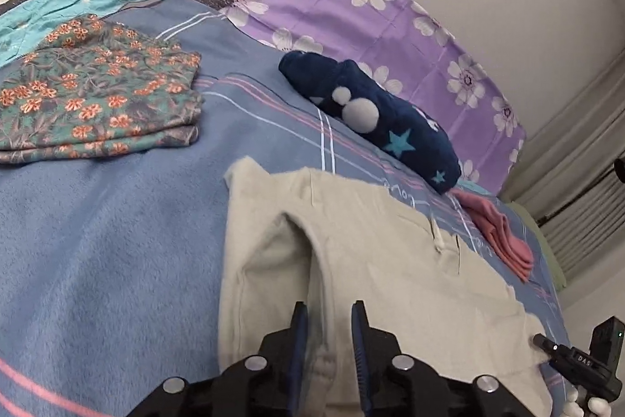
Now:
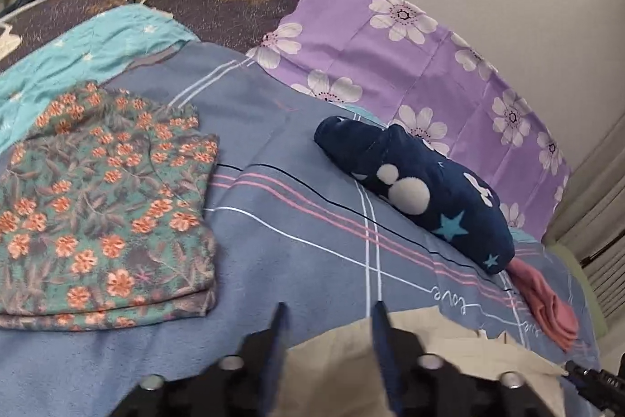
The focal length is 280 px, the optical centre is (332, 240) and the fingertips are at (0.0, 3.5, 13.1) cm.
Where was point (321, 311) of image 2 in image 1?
[286, 163]
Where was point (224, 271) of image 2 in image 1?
[205, 125]
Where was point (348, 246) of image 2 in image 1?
[307, 133]
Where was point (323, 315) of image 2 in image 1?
[287, 165]
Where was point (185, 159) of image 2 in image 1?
[175, 62]
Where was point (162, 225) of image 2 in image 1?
[158, 91]
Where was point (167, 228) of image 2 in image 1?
[163, 92]
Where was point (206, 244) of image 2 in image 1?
[195, 97]
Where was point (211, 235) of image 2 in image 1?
[199, 95]
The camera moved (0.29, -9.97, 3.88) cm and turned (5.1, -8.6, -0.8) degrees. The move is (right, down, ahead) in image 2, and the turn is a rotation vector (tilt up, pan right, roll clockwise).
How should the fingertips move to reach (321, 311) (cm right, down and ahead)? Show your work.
Match in image 1: (286, 163)
Lens distortion: small
With the camera's turn undone = (286, 163) rotated by (-5.1, 8.6, 0.8) degrees = (330, 190)
Parallax in y = 190 − 311 = -121 px
Pixels from centre = 190 − 240 = -50 px
Depth = (focal length × move down − pixels from centre × move ahead) ÷ parallax = (280 × (-9.97) − (-50) × 3.88) ÷ (-121) = (-2791.6 − (-194)) ÷ (-121) = -2597.6 ÷ (-121) = 21.5 cm
Right of the camera ≈ -0.9 cm
Down from the camera ≈ 5.6 cm
From the fingertips = (right, down, depth) − fingertips = (-0.9, 5.6, 21.5) − (0.0, 3.5, 13.1) = (-0.9, 2.1, 8.4) cm
Between the fingers? no
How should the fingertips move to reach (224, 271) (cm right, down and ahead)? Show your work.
Match in image 1: (205, 125)
Lens distortion: too large to triangulate
Depth ≈ 18.3 cm
Right of the camera ≈ -7.5 cm
Down from the camera ≈ 2.2 cm
From the fingertips = (right, down, depth) − fingertips = (-7.5, 2.2, 18.3) − (0.0, 3.5, 13.1) = (-7.5, -1.3, 5.2) cm
Between the fingers? no
